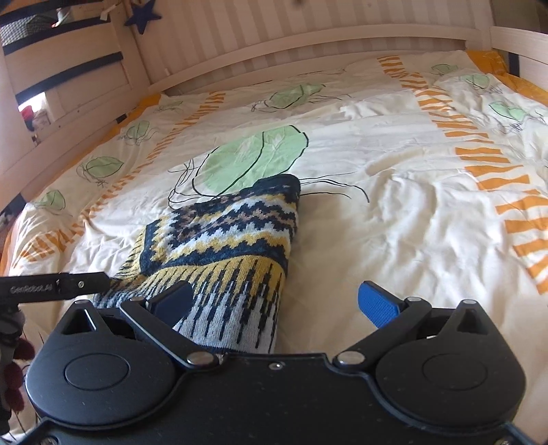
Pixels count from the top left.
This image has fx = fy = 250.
(1) In this picture, how far from the camera is the surface at <96, 278>?
Solution: 6.8 in
(2) distance camera the surface at <156, 120>
Solution: 38.0 in
(3) which one is more distant the surface at <235, 153> or the surface at <299, 316>
Solution: the surface at <235, 153>
(4) depth check: the surface at <387, 300> vs the surface at <212, 103>, which is farther
Solution: the surface at <212, 103>
(5) Tell me the distance between the surface at <235, 153> and the surface at <460, 43>.
Solution: 50.2 in
(6) From this vantage point, how far off is the surface at <460, 43>?
Solution: 30.7 in
